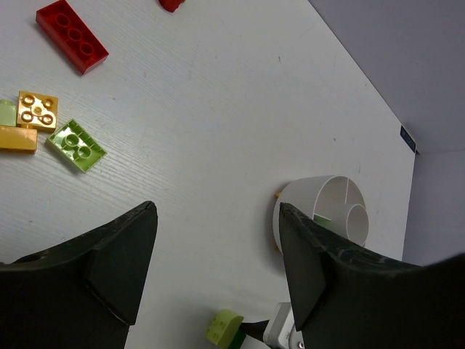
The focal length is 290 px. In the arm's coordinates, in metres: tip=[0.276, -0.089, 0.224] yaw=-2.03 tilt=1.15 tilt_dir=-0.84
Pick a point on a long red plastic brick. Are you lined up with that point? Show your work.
Long red plastic brick: at (71, 37)
Going straight down, the gripper lands at: (101, 210)
Error right in the picture ≈ -0.045 m
Error up in the picture ≈ 0.179 m
Picture right, in the arm's axes = (cos(yaw), sin(yaw)) = (cos(-2.03), sin(-2.03)) = (-0.443, -0.896)
Picture up, in the arm's axes = (-sin(yaw), cos(yaw)) = (0.896, -0.443)
Move = error right × picture right + error up × picture up = -0.045 × (-0.443, -0.896) + 0.179 × (0.896, -0.443) = (0.180, -0.039) m
Goal = tip + move = (0.276, -0.089) + (0.180, -0.039) = (0.456, -0.128) m
Distance to move = √(0.180² + (-0.039)²) = 0.184 m
Lined up (within 0.02 m)? 0.184 ≥ 0.02, so no
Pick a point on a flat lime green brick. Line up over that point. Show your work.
Flat lime green brick: at (76, 145)
Going straight down, the gripper lands at: (101, 210)
Error right in the picture ≈ -0.032 m
Error up in the picture ≈ 0.065 m
Picture right, in the arm's axes = (cos(yaw), sin(yaw)) = (cos(-2.03), sin(-2.03)) = (-0.443, -0.896)
Picture up, in the arm's axes = (-sin(yaw), cos(yaw)) = (0.896, -0.443)
Move = error right × picture right + error up × picture up = -0.032 × (-0.443, -0.896) + 0.065 × (0.896, -0.443) = (0.072, 0.000) m
Goal = tip + move = (0.276, -0.089) + (0.072, 0.000) = (0.348, -0.089) m
Distance to move = √(0.072² + 0.000²) = 0.072 m
Already lined up (within 0.02 m)? 0.072 ≥ 0.02, so no
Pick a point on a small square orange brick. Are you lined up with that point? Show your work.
Small square orange brick: at (38, 109)
Going straight down, the gripper lands at: (101, 210)
Error right in the picture ≈ -0.068 m
Error up in the picture ≈ 0.095 m
Picture right, in the arm's axes = (cos(yaw), sin(yaw)) = (cos(-2.03), sin(-2.03)) = (-0.443, -0.896)
Picture up, in the arm's axes = (-sin(yaw), cos(yaw)) = (0.896, -0.443)
Move = error right × picture right + error up × picture up = -0.068 × (-0.443, -0.896) + 0.095 × (0.896, -0.443) = (0.115, 0.019) m
Goal = tip + move = (0.276, -0.089) + (0.115, 0.019) = (0.391, -0.070) m
Distance to move = √(0.115² + 0.019²) = 0.117 m
Lined up (within 0.02 m)? 0.117 ≥ 0.02, so no
